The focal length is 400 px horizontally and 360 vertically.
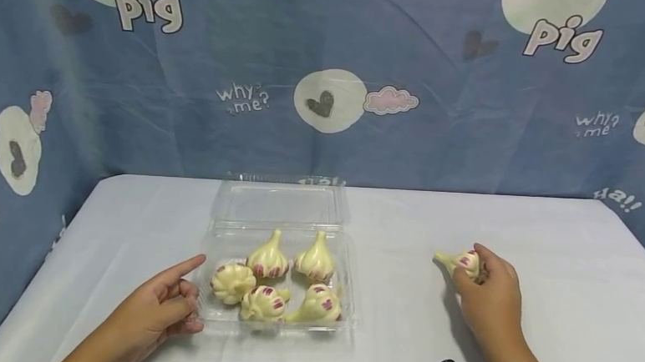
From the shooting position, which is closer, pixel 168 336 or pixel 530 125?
pixel 168 336

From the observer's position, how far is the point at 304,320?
21.25 inches

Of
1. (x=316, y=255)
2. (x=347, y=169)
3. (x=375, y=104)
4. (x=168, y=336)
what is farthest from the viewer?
(x=347, y=169)

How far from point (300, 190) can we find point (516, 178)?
1.356 feet

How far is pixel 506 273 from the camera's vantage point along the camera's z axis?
1.849ft

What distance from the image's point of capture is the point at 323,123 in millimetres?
696

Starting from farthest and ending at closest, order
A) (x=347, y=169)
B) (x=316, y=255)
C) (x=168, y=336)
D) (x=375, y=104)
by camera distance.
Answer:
(x=347, y=169) → (x=375, y=104) → (x=316, y=255) → (x=168, y=336)

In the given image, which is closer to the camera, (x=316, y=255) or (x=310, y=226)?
(x=316, y=255)

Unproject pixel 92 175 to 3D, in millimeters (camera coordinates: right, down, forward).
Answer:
(-428, -12, 747)

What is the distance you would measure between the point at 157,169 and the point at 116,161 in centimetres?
7.4

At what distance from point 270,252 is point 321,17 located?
0.389 metres

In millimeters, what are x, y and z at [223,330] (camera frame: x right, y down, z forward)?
(-132, 221, 553)

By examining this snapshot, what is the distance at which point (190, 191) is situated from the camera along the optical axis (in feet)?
2.451

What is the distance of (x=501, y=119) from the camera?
70.0 centimetres

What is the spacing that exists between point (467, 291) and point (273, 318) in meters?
0.263

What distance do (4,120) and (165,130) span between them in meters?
0.253

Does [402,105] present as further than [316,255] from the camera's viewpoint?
Yes

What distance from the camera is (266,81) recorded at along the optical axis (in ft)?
2.129

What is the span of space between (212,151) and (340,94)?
0.861ft

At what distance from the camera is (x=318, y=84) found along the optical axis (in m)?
0.641

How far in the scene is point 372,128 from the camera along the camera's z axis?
71.6 centimetres

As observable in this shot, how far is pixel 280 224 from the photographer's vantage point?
0.709 metres

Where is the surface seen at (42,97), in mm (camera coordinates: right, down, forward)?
(-424, -141, 598)
